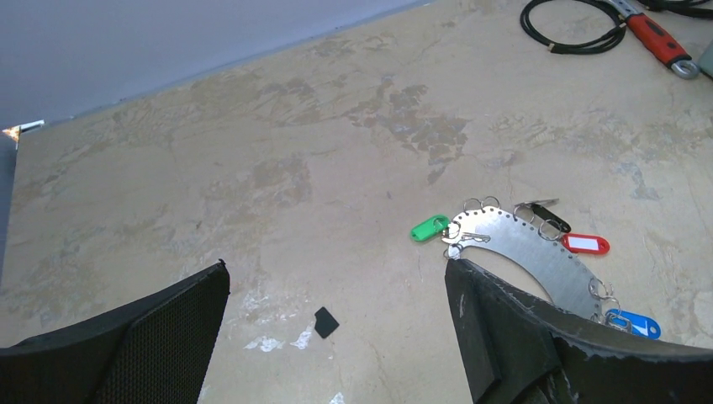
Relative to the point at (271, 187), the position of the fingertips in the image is lower.
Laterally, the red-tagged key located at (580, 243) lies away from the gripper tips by 249 mm right.
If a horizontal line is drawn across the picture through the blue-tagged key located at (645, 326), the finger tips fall above it.
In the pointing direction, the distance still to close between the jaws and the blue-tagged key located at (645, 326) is 64 mm.
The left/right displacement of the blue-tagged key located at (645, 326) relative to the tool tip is 287 mm right.
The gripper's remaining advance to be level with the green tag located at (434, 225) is 179 mm.
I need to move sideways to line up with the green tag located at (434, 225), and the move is 92 mm right.
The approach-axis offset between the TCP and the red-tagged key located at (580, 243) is 150 mm.
